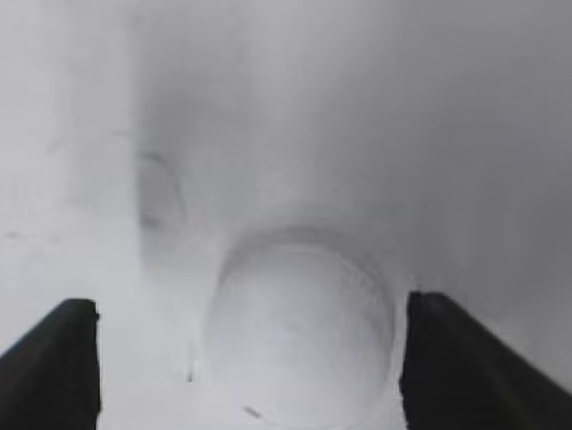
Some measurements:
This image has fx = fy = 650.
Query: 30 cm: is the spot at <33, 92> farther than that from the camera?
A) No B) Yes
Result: A)
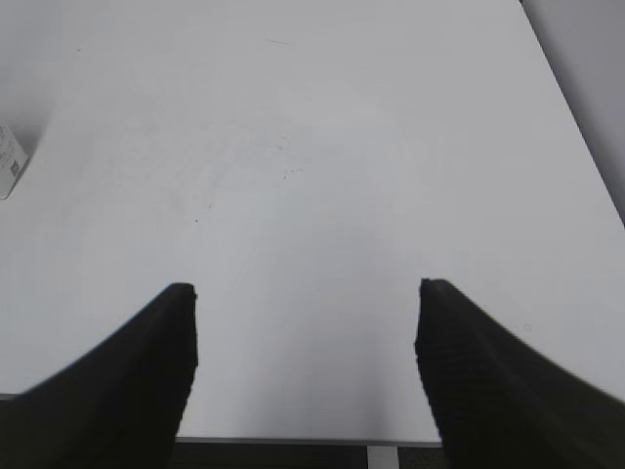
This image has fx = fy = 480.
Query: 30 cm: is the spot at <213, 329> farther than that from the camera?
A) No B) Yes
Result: B)
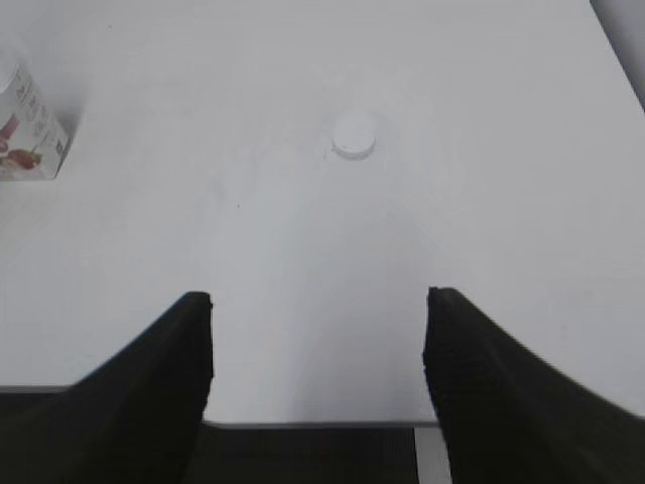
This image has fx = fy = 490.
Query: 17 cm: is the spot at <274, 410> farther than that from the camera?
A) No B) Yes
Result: B)
